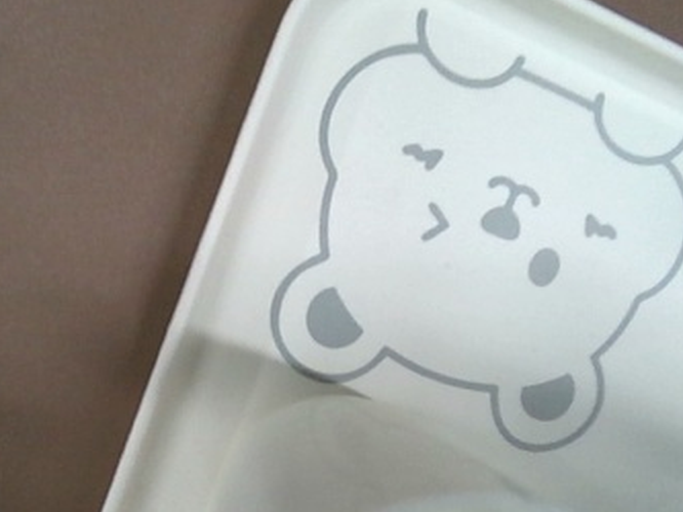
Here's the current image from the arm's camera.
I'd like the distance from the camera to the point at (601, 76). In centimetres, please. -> 20.4 centimetres, roughly.
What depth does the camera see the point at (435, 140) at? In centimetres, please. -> Looks like 19.5 centimetres.
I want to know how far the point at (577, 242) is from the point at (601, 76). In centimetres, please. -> 4.0 centimetres
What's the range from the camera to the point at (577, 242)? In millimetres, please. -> The point at (577, 242) sits about 208 millimetres away.
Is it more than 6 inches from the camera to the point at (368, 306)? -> yes
